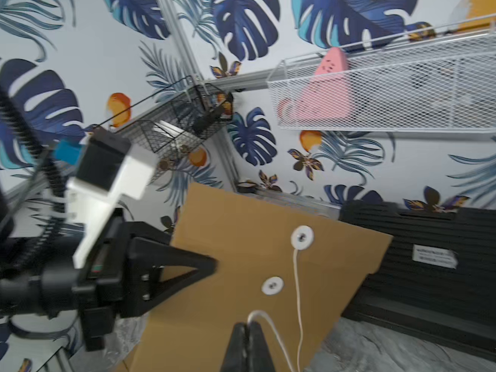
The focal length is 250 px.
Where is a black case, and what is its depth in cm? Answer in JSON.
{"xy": [495, 308], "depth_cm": 39.4}
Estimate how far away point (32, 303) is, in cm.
19.3
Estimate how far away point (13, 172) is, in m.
0.557
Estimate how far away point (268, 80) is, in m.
0.558
